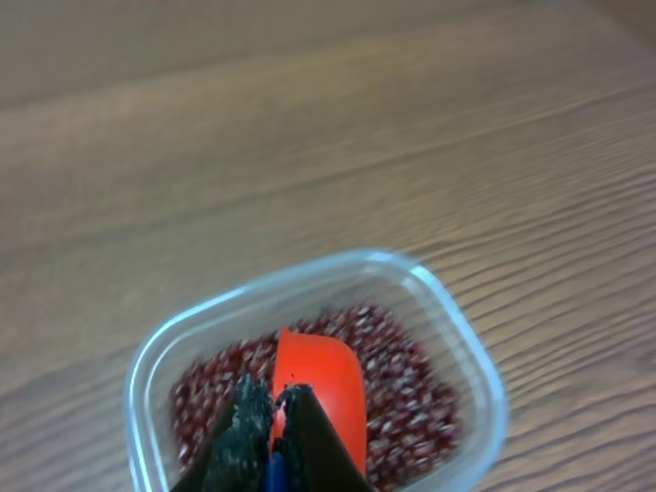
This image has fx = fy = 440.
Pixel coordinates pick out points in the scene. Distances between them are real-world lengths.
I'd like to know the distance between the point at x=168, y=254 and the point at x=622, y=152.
38.0 centimeters

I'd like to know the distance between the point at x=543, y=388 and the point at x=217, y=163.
27.2 centimeters

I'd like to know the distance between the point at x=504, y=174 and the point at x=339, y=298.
20.3 centimeters

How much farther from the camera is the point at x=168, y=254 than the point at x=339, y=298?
5.4 centimeters

